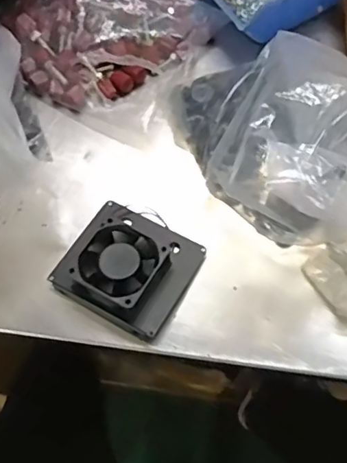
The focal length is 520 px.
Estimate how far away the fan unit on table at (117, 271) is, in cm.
41.2
